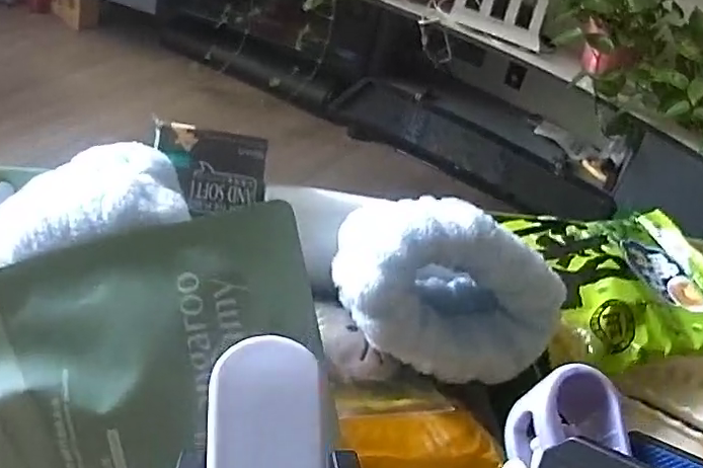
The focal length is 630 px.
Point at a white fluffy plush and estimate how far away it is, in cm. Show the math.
Position in the image: (442, 290)
Opposite edges: (404, 362), (482, 211)
Size in pixels = sqrt((482 - 404)**2 + (362 - 211)**2) = 170 px
Physical size ~ 5.5 cm
Distance from the camera = focal length * physical size / size in pixels = 630 * 5.5 / 170 = 20.4 cm
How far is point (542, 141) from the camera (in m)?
1.399
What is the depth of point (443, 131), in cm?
142.7
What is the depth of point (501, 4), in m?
1.334
